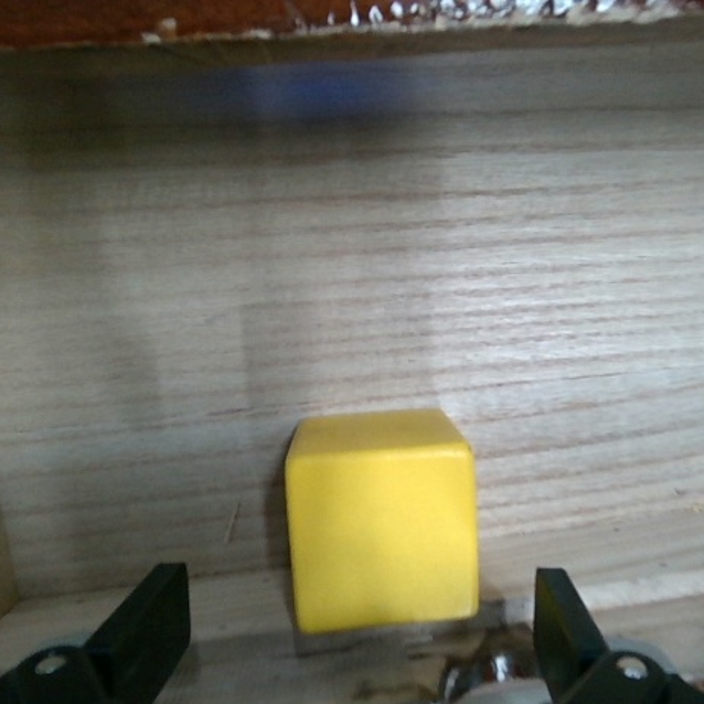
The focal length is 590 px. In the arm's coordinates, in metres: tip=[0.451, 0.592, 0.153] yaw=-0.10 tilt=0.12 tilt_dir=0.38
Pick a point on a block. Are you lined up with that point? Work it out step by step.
Block: pixel (381, 515)
Going straight down, the gripper lands at: (367, 582)
Error right in the image ~ 0.004 m
Error up in the image ~ 0.023 m
Image right, in the arm's axes = (cos(yaw), sin(yaw)) = (cos(-0.10), sin(-0.10)) = (0.995, -0.100)
Image up, in the arm's axes = (-sin(yaw), cos(yaw)) = (0.100, 0.995)
Move = error right * image right + error up * image up = 0.004 * (0.995, -0.100) + 0.023 * (0.100, 0.995) = (0.006, 0.022) m
New position = tip + move = (0.451, 0.592) + (0.006, 0.022) = (0.457, 0.614) m
Length of the move = sqrt(0.006**2 + 0.022**2) = 0.023 m
Lined up (within 0.02 m)? 0.023 >= 0.02, so no
